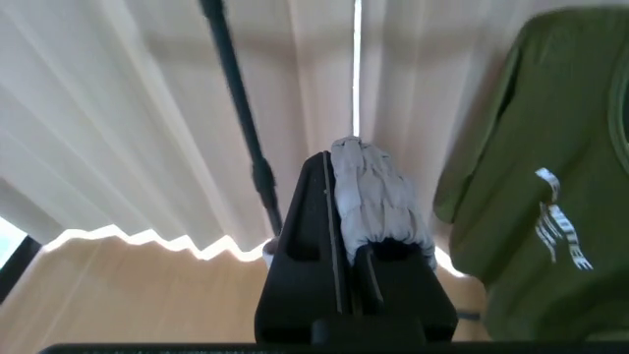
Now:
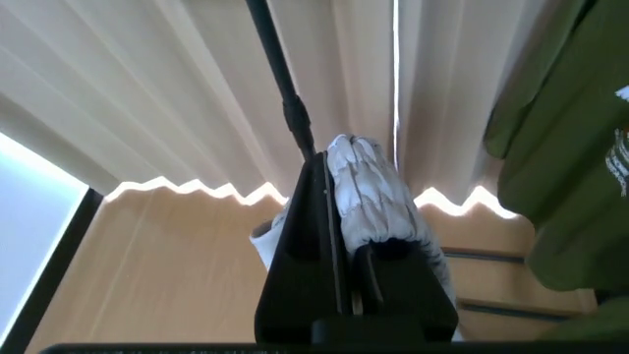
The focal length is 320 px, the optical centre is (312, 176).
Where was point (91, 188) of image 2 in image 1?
[29, 236]
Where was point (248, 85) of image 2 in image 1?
[215, 141]
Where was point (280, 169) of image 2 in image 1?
[241, 225]
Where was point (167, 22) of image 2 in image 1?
[140, 78]
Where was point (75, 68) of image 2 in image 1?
[34, 112]
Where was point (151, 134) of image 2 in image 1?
[108, 182]
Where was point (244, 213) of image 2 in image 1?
[199, 269]
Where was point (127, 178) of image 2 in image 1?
[73, 225]
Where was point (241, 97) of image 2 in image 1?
[207, 152]
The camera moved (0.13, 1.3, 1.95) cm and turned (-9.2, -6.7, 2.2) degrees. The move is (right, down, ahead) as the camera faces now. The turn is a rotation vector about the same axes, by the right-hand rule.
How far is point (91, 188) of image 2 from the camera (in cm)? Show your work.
Same point in image 1: (29, 236)
Lens distortion: small
Corrected for the turn = (29, 236) rotated by (9.2, 6.7, -2.2) degrees = (95, 190)
Shift in x = 95 − 91 = 4 px, too small to triangulate
Estimated depth ≈ 150.6 cm
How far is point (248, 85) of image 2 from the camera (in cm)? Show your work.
Same point in image 1: (215, 141)
Lens distortion: small
Corrected for the turn = (215, 141) rotated by (9.2, 6.7, -2.2) degrees = (250, 92)
Shift in y = 92 − 85 = 7 px, too small to triangulate
Estimated depth ≈ 75.5 cm
